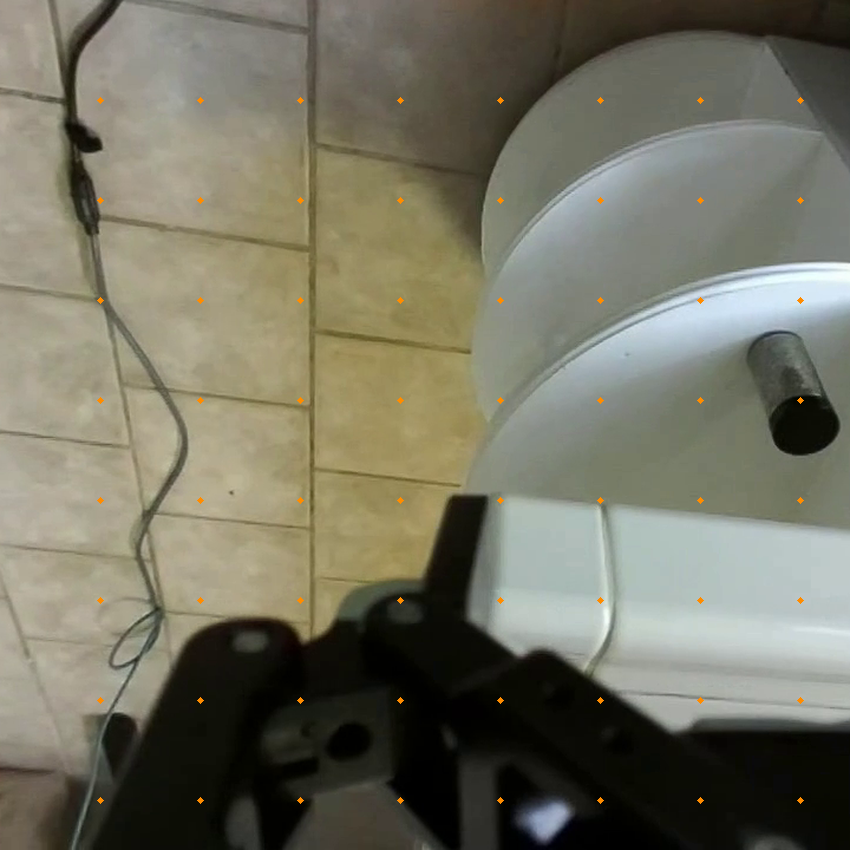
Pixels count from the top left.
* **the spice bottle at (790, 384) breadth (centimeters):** 4.2
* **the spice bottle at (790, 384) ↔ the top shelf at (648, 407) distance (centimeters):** 12.3
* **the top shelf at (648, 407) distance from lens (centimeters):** 68.1
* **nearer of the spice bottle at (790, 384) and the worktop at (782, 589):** worktop
